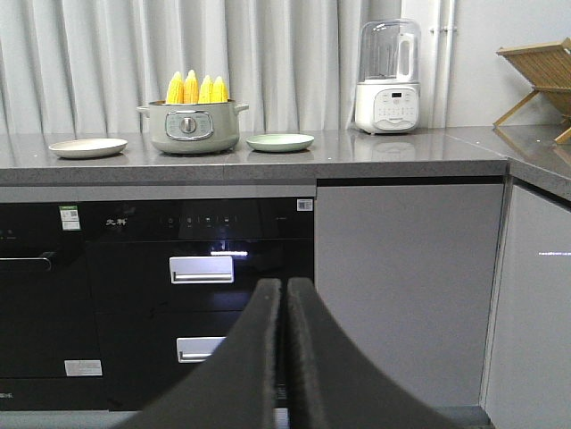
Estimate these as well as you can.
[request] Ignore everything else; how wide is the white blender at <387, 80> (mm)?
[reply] Close to 210 mm.
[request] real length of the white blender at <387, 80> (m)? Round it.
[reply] Approximately 0.36 m.
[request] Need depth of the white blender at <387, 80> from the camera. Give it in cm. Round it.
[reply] The white blender at <387, 80> sits about 146 cm away.
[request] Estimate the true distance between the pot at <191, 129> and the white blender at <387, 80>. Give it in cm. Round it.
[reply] I get 70 cm.
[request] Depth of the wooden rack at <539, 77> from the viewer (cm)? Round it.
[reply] About 146 cm from the camera.
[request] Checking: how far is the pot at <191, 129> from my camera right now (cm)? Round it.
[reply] 112 cm or so.
